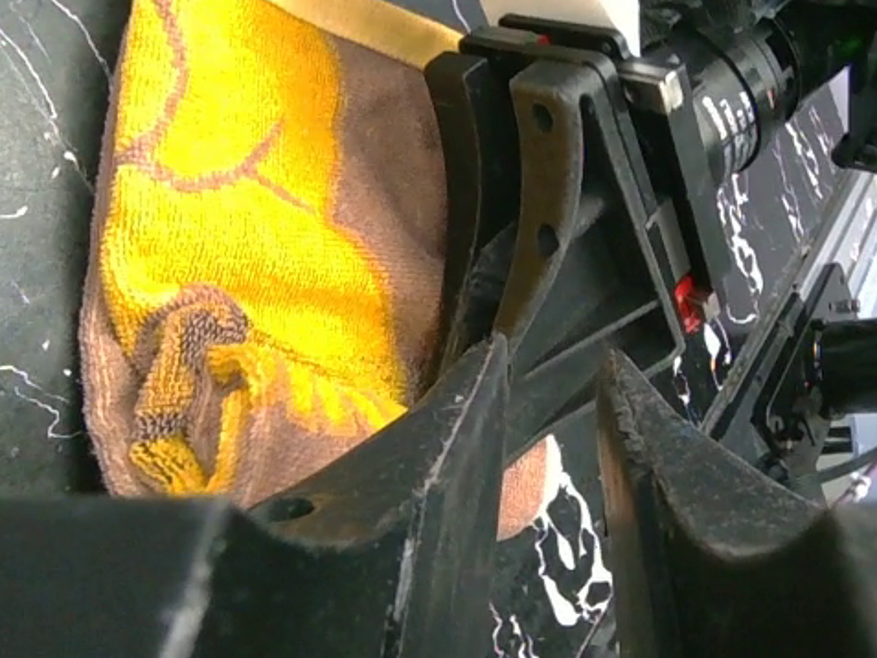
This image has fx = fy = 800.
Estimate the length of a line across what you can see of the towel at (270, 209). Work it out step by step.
True size ≈ 9.8 cm
Opposite edges: (97, 187), (443, 232)
Size in the image = √((443 - 97)² + (232 - 187)²) = 349 px
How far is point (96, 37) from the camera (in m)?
0.195
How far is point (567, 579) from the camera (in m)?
0.306
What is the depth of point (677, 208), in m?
0.228
